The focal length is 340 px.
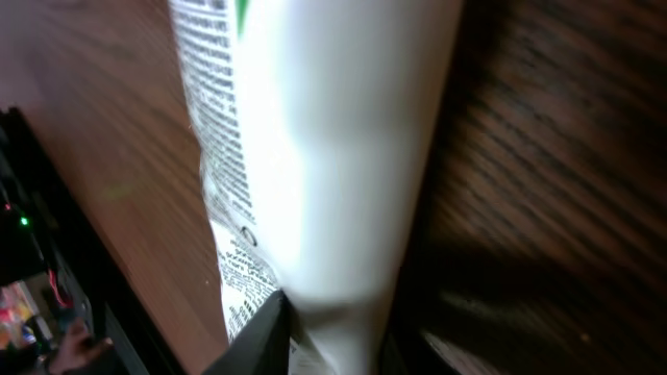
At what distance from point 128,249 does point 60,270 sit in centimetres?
10.3

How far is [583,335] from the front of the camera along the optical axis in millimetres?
70

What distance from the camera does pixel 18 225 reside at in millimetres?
280

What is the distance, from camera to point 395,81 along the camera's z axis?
0.066m

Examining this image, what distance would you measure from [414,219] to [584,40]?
0.050 m

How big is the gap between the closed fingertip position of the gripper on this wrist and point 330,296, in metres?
0.016

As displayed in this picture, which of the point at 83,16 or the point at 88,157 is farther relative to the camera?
the point at 88,157

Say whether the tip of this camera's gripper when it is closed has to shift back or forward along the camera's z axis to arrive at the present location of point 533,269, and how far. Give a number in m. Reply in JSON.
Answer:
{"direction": "back", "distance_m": 0.023}

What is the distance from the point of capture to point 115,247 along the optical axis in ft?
0.880

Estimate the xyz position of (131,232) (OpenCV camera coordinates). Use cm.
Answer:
(-13.6, 3.2, 23.1)

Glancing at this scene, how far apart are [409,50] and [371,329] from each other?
6.4cm

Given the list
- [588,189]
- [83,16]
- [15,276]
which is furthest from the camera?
[15,276]

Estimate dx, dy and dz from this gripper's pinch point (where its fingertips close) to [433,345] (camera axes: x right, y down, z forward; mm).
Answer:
(29, 10, 0)

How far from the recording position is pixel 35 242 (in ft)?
0.942

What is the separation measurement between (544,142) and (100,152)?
25.3 cm

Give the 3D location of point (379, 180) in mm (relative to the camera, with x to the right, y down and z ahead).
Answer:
(11, -1, 74)

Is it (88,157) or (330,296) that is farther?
(88,157)

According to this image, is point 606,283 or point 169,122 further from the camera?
point 169,122

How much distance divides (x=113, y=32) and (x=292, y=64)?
0.476 ft

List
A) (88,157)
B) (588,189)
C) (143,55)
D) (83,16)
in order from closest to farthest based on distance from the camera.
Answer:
(588,189)
(143,55)
(83,16)
(88,157)

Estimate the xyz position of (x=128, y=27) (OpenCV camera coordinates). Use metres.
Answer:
(-0.091, -0.072, 0.152)

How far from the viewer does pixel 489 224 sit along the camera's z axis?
0.075 m

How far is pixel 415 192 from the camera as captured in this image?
81 millimetres

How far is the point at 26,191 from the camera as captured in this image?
29.2cm

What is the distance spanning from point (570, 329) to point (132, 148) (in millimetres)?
206

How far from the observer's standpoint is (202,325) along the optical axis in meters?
0.198

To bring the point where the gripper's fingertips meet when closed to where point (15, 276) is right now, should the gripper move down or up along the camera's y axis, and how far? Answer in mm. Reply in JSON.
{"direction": "down", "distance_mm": 45}
